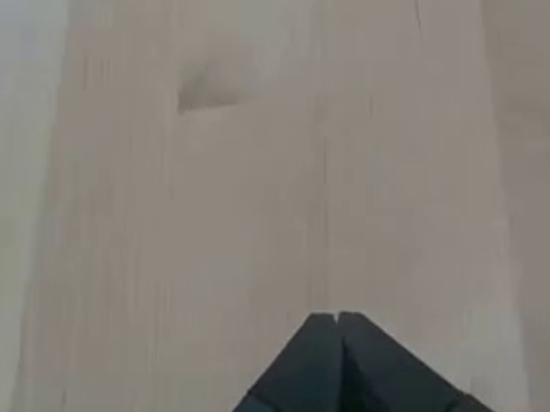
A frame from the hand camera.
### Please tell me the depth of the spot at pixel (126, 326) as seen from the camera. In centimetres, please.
17.9 centimeters.

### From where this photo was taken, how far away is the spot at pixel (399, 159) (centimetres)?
17.7 centimeters.

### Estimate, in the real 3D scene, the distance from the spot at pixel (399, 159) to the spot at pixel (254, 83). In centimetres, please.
5.4 centimeters.

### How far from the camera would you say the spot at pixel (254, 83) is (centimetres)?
20.2 centimeters.

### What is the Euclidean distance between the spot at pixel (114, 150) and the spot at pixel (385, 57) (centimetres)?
8.9 centimeters.

